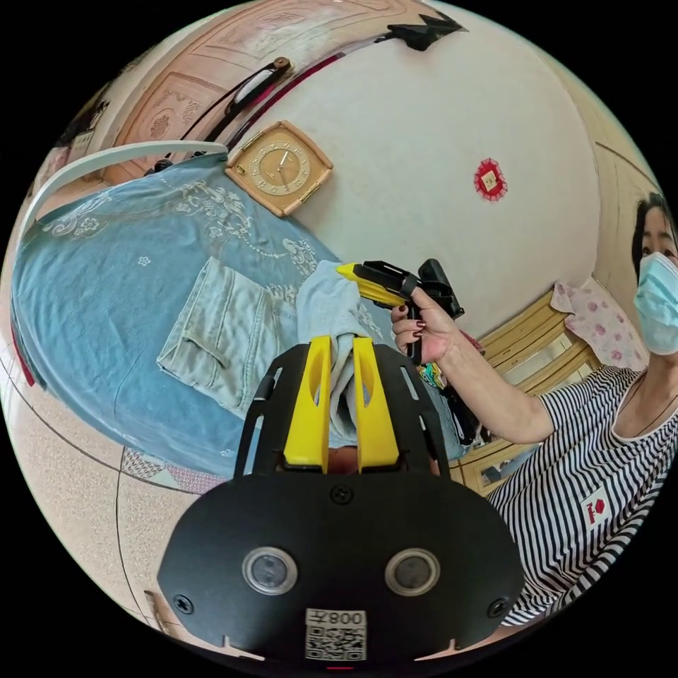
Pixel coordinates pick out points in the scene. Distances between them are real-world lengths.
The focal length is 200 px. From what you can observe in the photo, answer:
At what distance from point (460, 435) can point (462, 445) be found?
17.5 cm

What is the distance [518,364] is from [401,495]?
2.674 m

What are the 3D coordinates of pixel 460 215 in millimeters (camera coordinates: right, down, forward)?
(870, -971, 1121)

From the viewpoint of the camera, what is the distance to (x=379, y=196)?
40.84 inches

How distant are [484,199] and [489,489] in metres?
2.733

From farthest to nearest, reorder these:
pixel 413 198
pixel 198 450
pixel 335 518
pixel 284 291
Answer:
pixel 413 198, pixel 284 291, pixel 198 450, pixel 335 518

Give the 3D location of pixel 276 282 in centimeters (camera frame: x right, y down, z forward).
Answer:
(-21.9, -21.5, 61.9)

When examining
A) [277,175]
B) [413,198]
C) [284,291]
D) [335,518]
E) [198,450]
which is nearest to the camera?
[335,518]

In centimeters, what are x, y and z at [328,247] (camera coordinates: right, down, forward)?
(-9.3, -67.7, 125.9)

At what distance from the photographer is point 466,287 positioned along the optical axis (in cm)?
162.1

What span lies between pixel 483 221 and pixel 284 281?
159.2 centimetres

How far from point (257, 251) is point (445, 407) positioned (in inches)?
71.43

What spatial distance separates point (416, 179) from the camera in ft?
3.105

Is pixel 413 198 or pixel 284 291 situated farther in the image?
pixel 413 198

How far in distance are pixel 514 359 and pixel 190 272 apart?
2.813 meters

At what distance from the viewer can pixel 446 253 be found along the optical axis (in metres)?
1.364

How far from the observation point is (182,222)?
0.379 meters

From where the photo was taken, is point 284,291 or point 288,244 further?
point 288,244

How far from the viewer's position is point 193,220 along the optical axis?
417 mm

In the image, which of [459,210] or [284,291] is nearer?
[284,291]

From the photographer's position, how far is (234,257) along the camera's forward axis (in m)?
0.508

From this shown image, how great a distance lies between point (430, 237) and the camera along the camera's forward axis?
126.4 centimetres

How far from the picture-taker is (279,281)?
63.6 cm
